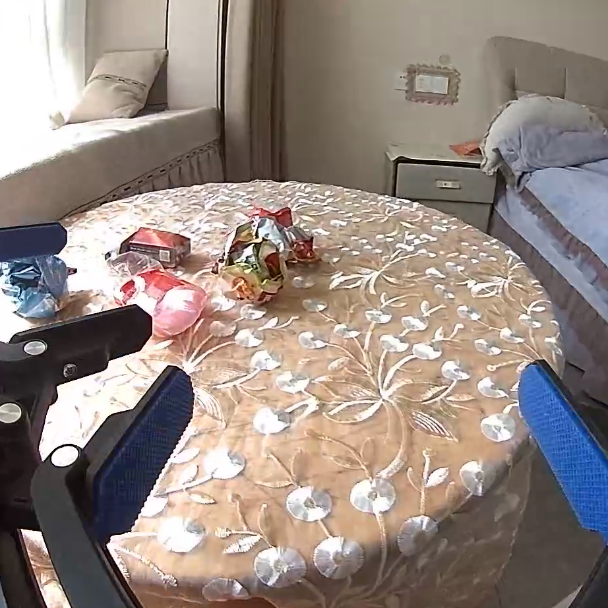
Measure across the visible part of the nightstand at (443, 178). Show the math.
Physical size ≈ 51.2 cm
Opposite edges: (386, 156), (493, 198)
Size in pixels = √((493 − 386)² + (198 − 156)²) = 115 px
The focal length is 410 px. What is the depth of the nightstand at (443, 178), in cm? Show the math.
Depth = focal length × physical size / size in pixels = 410 × 51.2 / 115 = 182.5 cm
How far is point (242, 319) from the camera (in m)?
0.36
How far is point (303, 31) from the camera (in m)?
1.78
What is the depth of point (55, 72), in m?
1.21
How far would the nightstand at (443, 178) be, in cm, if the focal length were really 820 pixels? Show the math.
Depth = focal length × physical size / size in pixels = 820 × 51.2 / 115 = 365.1 cm
